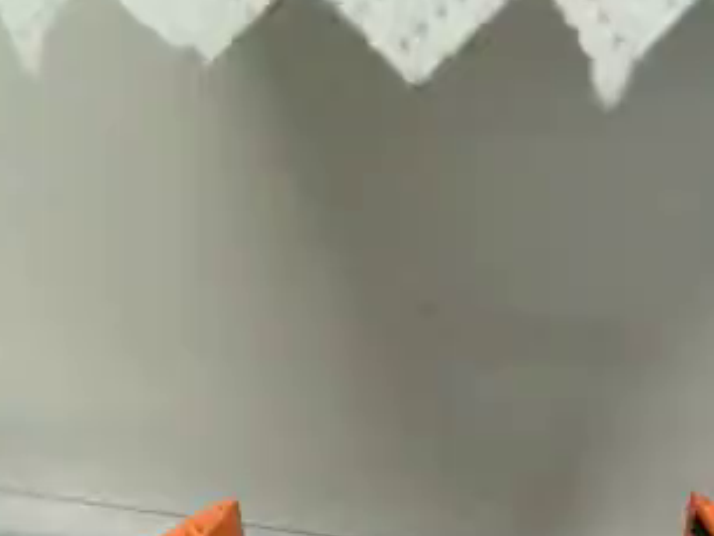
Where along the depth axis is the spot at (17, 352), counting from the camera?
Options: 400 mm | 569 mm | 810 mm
400 mm
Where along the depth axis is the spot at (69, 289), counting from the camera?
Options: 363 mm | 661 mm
363 mm
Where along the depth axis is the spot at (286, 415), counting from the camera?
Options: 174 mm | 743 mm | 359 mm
359 mm
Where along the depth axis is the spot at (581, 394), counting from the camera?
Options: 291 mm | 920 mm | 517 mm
291 mm
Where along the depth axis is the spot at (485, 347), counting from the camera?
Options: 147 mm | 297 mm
297 mm
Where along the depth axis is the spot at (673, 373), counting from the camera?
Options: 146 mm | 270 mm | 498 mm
270 mm
